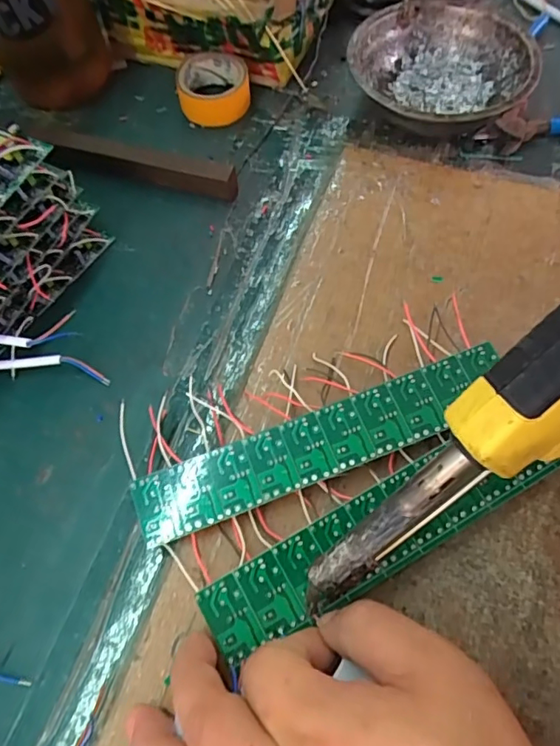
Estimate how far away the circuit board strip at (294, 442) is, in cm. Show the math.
Edge pixels: (133, 504), (496, 359)
True span ≈ 20.1 cm
Span in the image = √((496 − 133)² + (504 − 359)²) = 391 px
Focal length ≈ 530 px
Depth = focal length × true span ÷ span in the image = 530 × 20.1 ÷ 391 = 27.2 cm
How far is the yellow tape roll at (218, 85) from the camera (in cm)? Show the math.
Edge pixels: (212, 52), (212, 128)
True span ≈ 5.8 cm
Span in the image = 128 − 52 = 76 px
Depth = focal length × true span ÷ span in the image = 530 × 5.8 ÷ 76 = 40.4 cm
